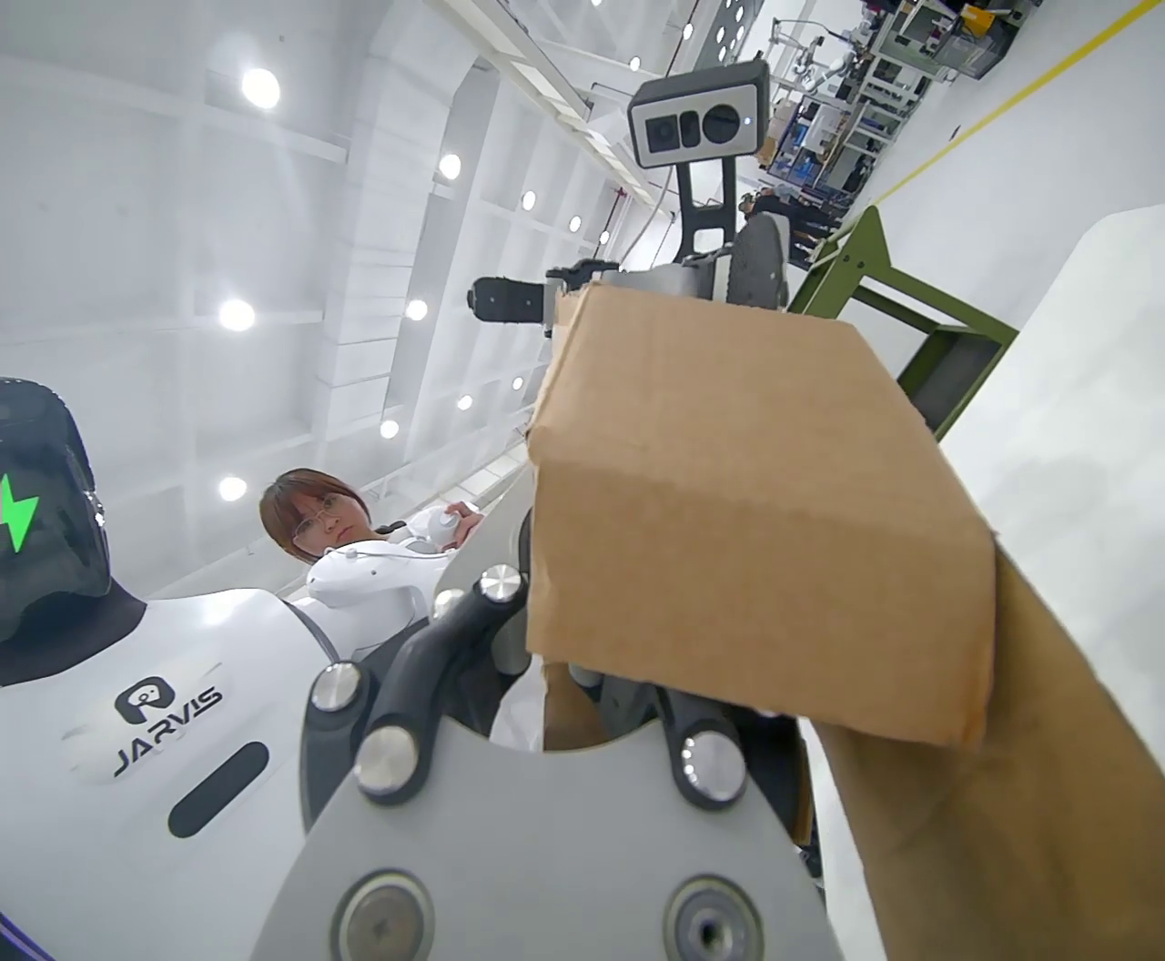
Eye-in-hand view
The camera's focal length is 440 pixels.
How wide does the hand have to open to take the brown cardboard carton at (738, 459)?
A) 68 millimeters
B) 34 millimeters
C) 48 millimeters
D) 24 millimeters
A
